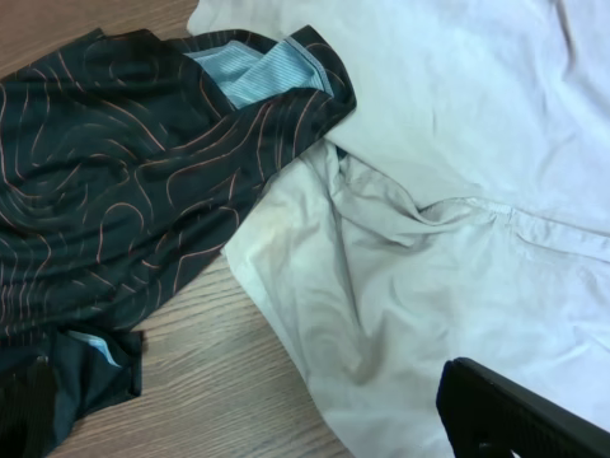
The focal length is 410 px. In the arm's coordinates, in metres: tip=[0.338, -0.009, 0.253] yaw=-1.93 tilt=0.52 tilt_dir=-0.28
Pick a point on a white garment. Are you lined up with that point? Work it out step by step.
White garment: pixel (497, 135)
Going straight down, the gripper lands at: (262, 295)
Error right in the image ≈ 0.187 m
Error up in the image ≈ 0.129 m
Image right, in the arm's axes = (cos(yaw), sin(yaw)) = (cos(-1.93), sin(-1.93)) = (-0.352, -0.936)
Image up, in the arm's axes = (-sin(yaw), cos(yaw)) = (0.936, -0.352)
Move = error right · image right + error up · image up = 0.187 · (-0.352, -0.936) + 0.129 · (0.936, -0.352) = (0.055, -0.220) m
Target = tip + move = (0.338, -0.009) + (0.055, -0.220) = (0.393, -0.229) m
Distance to move = √(0.055² + (-0.220)²) = 0.227 m
Lined up (within 0.02 m)? 0.227 ≥ 0.02, so no
